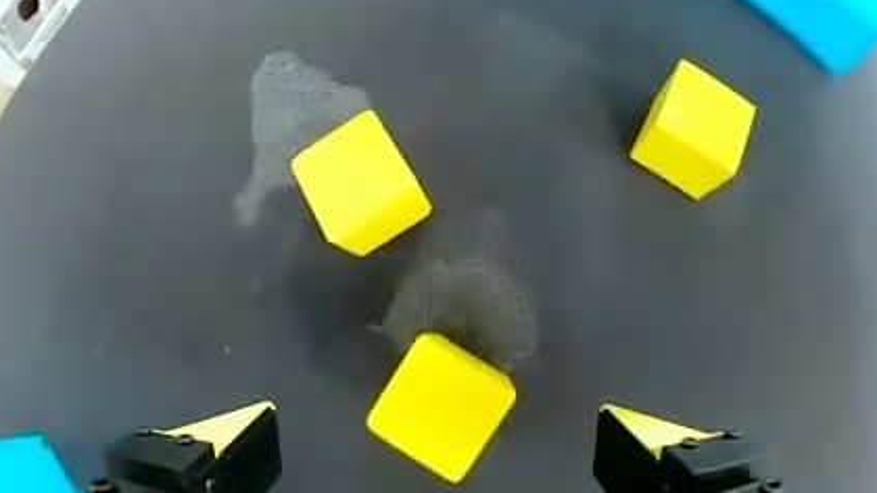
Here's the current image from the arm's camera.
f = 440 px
open gripper how much for the yellow cube?
(A) 3.1 cm (B) 5.7 cm
=> A
which is nearer, the yellow cube or the dark table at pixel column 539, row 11
(A) the dark table (B) the yellow cube
=> B
